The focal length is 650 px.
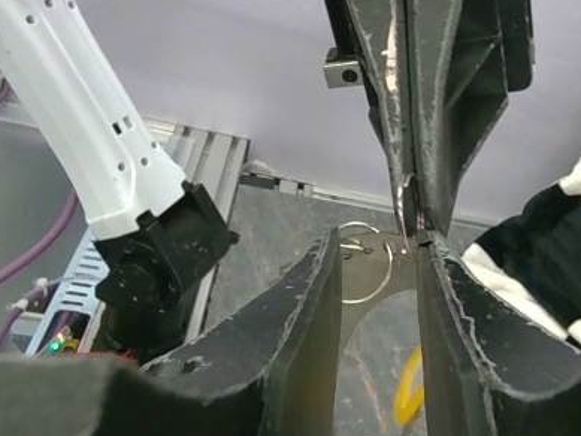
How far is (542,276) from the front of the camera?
2.203 feet

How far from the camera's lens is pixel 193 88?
2.581 feet

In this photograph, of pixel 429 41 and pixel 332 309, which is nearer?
pixel 332 309

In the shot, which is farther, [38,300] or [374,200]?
[374,200]

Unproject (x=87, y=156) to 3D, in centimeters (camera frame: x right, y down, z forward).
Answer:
(-13.4, -4.3, 45.8)

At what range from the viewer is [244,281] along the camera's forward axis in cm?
65.1

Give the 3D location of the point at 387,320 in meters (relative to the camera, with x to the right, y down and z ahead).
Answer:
(0.098, 0.100, 0.639)

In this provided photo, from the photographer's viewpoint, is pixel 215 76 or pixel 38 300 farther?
pixel 215 76

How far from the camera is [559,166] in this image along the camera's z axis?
2.611ft

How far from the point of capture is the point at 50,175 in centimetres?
70.9

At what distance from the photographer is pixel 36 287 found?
0.594 m

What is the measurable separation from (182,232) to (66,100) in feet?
0.390

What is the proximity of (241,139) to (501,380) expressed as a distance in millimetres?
765

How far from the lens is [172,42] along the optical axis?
2.460 feet

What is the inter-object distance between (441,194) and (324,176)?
0.669 m

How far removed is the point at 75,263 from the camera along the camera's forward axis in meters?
0.629

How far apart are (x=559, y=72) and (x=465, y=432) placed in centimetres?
74.1
